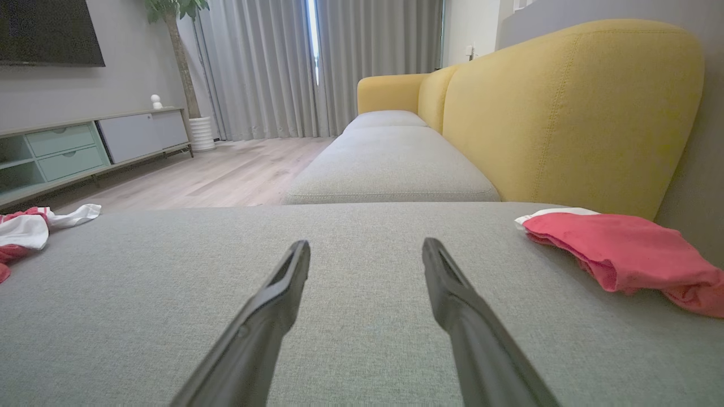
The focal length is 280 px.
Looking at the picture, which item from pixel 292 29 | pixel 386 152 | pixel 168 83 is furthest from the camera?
pixel 292 29

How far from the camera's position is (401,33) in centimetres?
320.6

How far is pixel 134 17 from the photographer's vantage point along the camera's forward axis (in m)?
2.513

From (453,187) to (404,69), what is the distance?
3261 millimetres

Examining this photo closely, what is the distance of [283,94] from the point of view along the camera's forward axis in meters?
3.587

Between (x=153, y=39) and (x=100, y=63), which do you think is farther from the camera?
(x=153, y=39)

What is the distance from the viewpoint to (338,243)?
1.147 feet

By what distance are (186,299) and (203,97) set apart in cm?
418.7

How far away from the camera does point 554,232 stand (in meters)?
0.295

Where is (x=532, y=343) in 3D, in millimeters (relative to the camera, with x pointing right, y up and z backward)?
(134, -93, -216)

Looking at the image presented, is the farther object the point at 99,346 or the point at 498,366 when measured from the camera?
the point at 99,346

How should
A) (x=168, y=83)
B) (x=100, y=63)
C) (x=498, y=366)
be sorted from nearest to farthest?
(x=498, y=366)
(x=100, y=63)
(x=168, y=83)

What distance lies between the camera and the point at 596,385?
0.609ft

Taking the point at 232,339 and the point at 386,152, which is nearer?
the point at 232,339

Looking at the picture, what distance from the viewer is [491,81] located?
819 mm

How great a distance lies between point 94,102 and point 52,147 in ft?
2.672

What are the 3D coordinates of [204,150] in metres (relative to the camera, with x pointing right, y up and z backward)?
(-1.814, 0.871, -3.176)

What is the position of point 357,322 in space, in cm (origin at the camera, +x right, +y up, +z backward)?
(-0.4, -8.4, -24.0)

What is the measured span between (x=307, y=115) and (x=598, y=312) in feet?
12.770

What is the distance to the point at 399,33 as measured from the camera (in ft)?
10.526

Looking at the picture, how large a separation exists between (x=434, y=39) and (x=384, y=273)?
12.322 ft

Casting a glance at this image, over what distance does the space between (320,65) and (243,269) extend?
3739mm

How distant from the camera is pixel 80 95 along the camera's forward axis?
206.3 cm
